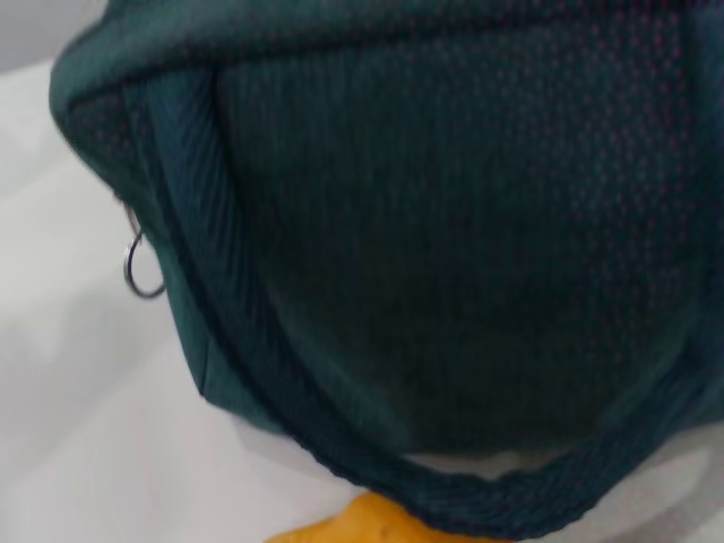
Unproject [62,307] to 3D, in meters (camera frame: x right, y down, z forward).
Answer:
(-0.165, 0.018, 0.371)

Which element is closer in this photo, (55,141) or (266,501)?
(266,501)

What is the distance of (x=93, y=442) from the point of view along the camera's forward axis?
0.301m

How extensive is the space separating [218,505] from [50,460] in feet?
0.271

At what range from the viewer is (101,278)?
38.5 centimetres

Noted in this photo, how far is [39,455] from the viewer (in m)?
0.300

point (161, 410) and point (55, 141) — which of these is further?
point (55, 141)

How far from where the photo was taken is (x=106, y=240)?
1.349 ft

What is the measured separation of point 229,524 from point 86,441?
3.24 inches

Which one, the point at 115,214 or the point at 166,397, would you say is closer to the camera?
the point at 166,397

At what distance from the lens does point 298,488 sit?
0.898 feet

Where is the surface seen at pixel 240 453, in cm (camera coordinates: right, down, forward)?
(-5.4, 7.5, 28.9)

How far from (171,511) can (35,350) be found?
131mm

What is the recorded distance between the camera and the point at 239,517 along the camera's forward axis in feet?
0.876

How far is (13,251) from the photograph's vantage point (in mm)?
414

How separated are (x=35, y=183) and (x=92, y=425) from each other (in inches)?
9.14

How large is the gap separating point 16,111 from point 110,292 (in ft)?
0.907

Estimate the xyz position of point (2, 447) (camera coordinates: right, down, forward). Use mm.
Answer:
(-162, 77, 306)

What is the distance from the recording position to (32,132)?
0.528 metres

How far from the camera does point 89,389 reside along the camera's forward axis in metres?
0.324

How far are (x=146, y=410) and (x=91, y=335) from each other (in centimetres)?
6.5
